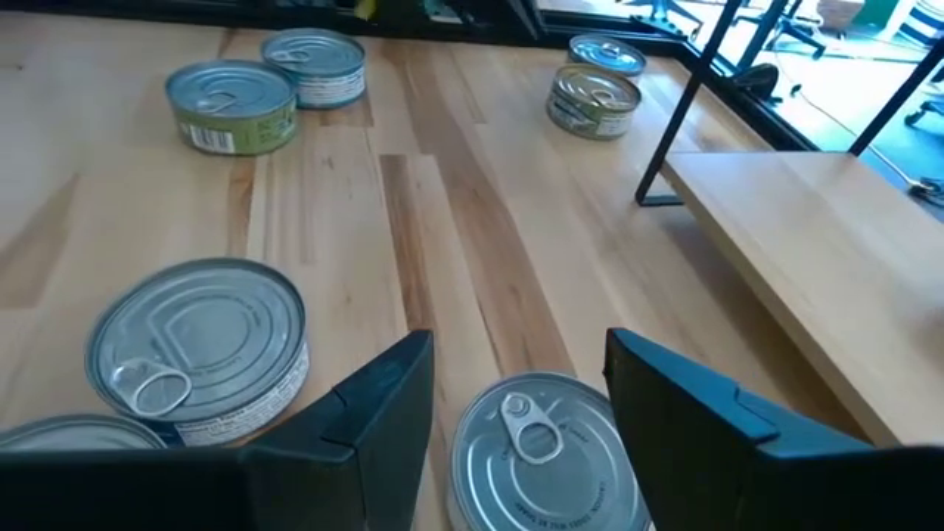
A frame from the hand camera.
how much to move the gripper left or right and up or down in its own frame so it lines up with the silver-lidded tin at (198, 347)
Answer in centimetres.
left by 13.3 centimetres and down by 4.9 centimetres
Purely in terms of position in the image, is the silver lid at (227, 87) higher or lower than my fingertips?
higher
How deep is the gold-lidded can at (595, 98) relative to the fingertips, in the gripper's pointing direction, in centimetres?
approximately 36.9 centimetres
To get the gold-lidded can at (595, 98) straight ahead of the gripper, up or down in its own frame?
up
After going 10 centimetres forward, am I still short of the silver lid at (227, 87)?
yes
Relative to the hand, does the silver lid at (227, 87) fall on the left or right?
left
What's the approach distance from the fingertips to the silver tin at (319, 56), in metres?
approximately 0.344 metres
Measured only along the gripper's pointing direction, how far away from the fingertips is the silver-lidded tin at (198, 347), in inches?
approximately 3.3 inches
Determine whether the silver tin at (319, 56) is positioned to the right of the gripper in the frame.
no
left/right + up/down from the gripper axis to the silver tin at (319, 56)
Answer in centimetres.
left by 14.9 centimetres and up by 8.0 centimetres
